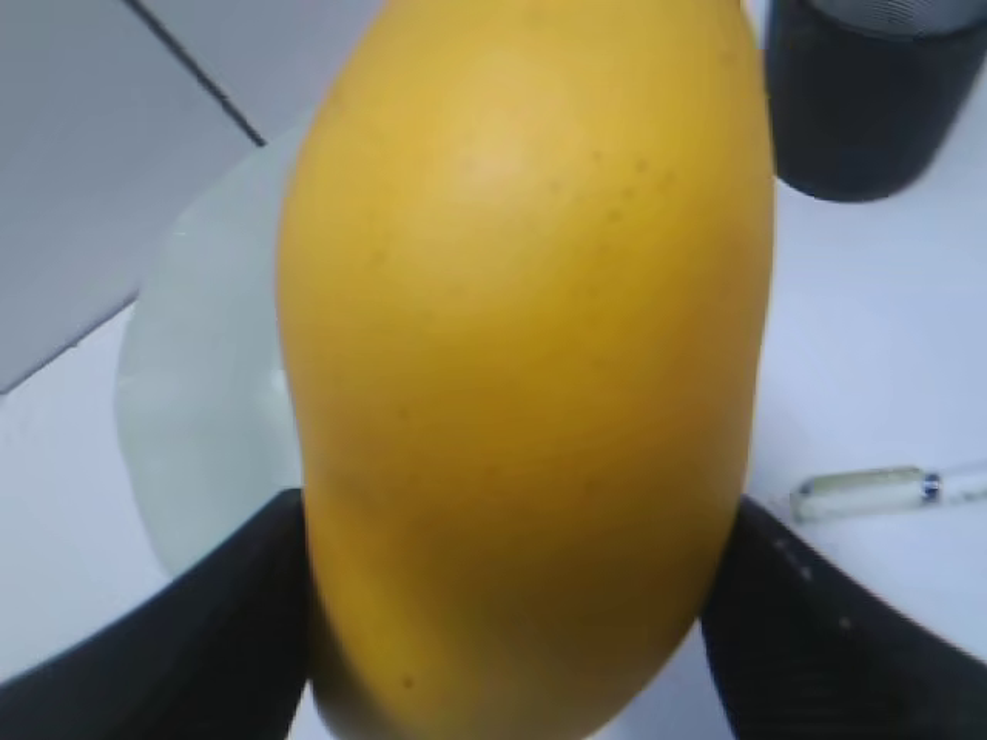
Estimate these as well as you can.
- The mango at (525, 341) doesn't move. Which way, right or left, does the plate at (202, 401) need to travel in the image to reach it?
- right
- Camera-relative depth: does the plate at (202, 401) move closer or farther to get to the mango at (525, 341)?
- closer
